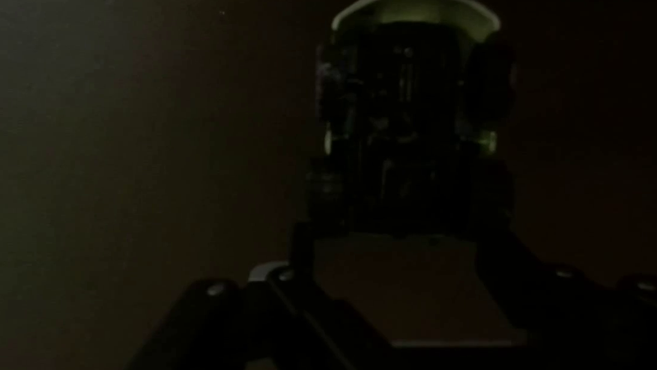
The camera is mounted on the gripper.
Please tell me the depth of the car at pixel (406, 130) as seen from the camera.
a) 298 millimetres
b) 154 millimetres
b
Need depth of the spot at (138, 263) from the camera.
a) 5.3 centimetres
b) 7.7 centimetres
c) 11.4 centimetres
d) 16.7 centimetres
d
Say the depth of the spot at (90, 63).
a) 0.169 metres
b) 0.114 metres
a
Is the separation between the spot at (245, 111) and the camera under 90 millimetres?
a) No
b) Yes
a
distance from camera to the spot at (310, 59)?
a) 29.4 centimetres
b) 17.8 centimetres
b
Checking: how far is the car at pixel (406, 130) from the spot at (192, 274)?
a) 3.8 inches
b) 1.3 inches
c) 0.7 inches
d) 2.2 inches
a
